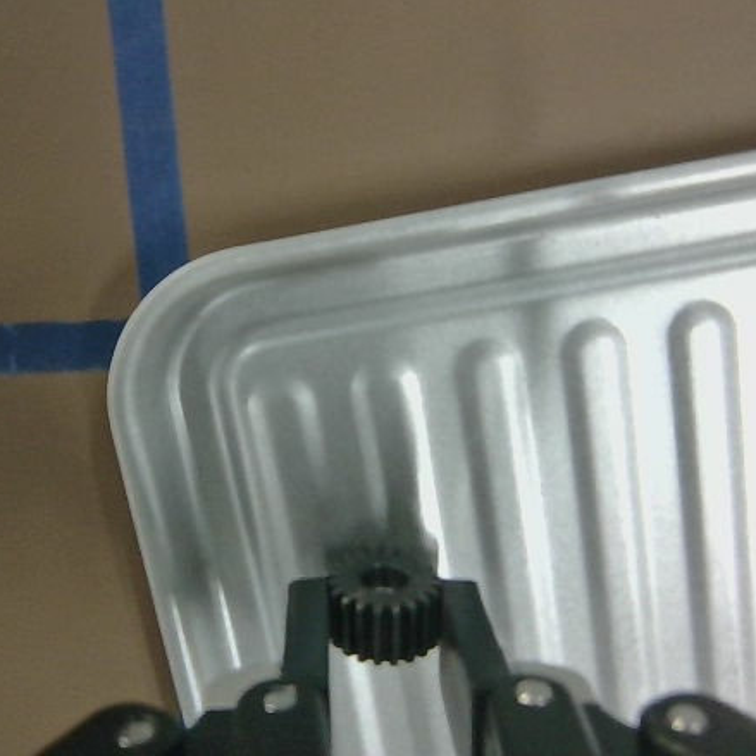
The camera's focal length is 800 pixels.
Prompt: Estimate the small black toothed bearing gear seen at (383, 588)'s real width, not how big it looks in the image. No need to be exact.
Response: The physical width of the small black toothed bearing gear seen at (383, 588) comes out to 2cm.

